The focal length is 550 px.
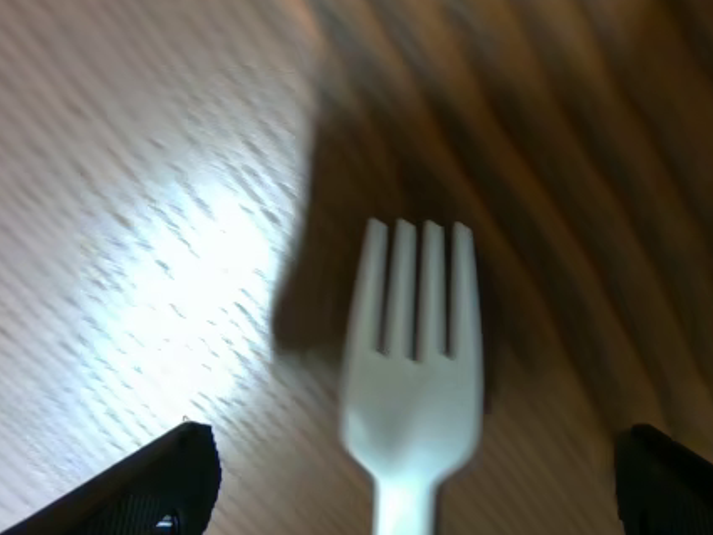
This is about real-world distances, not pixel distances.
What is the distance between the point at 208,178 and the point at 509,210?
56 millimetres

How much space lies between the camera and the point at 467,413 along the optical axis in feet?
0.344

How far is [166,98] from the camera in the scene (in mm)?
100

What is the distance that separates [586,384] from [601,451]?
18 mm

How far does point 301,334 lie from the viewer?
0.114 metres

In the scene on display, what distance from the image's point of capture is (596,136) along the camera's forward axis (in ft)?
0.304

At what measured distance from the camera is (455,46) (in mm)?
90

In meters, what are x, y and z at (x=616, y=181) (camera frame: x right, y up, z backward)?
(0.047, 0.016, -0.095)

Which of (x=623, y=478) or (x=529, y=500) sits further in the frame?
(x=529, y=500)

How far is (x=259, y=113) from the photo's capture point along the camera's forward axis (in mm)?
99

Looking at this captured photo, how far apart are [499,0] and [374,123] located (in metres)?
0.029

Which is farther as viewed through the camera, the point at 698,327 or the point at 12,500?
the point at 12,500

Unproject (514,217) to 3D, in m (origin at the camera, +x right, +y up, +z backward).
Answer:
(0.030, 0.009, -0.100)

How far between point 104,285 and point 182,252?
0.061 ft

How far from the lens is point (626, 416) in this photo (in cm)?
11.3

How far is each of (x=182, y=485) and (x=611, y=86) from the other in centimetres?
9.8

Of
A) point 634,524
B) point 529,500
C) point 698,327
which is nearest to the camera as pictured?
point 634,524

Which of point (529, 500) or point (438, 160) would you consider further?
point (529, 500)

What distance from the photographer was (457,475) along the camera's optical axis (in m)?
0.123

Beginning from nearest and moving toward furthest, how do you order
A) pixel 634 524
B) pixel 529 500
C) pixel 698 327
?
pixel 634 524 < pixel 698 327 < pixel 529 500

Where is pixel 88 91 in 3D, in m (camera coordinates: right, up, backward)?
(-0.048, 0.032, -0.101)

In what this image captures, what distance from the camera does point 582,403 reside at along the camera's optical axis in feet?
0.369
